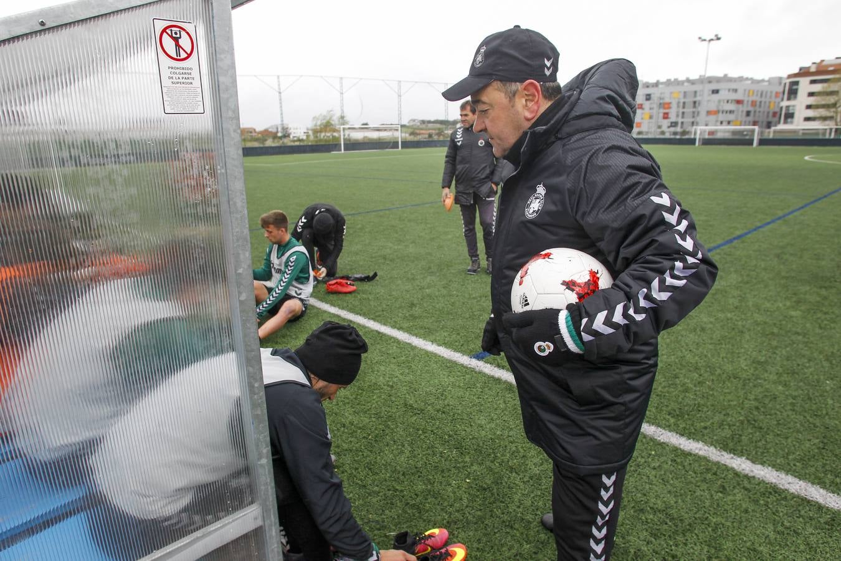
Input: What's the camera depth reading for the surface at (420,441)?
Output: Around 2.79 m.
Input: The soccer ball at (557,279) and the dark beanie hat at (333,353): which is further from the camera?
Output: The dark beanie hat.
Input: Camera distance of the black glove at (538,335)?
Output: Around 1.51 m.
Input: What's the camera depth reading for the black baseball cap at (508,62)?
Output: Around 1.66 m.
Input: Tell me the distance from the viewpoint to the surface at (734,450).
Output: Around 2.68 m.
